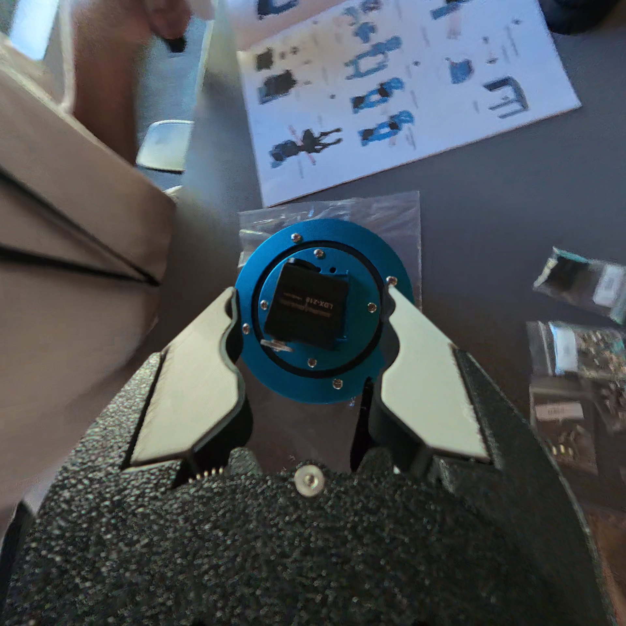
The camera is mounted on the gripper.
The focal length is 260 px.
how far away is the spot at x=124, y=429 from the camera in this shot Looks like 0.065 m.
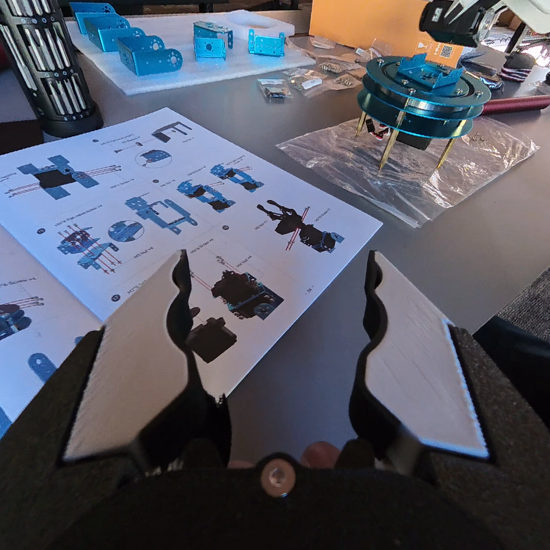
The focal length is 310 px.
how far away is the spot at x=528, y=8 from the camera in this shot Looks like 0.242 m.
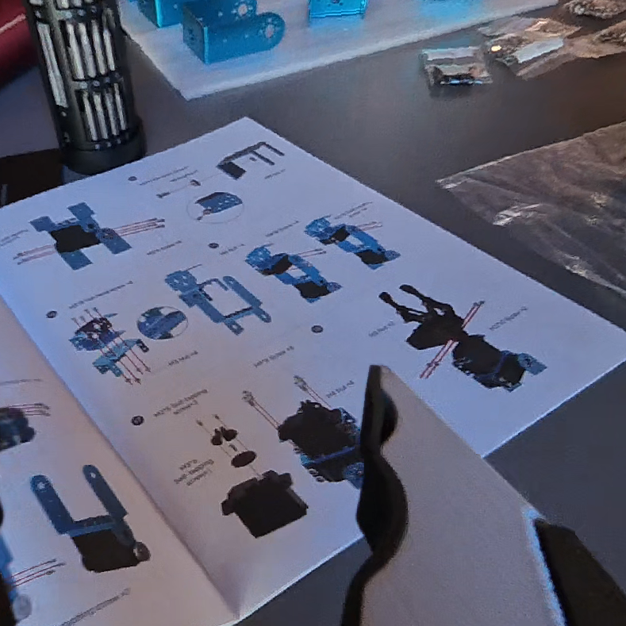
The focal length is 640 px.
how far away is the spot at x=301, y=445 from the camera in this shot Looks like 0.251 m.
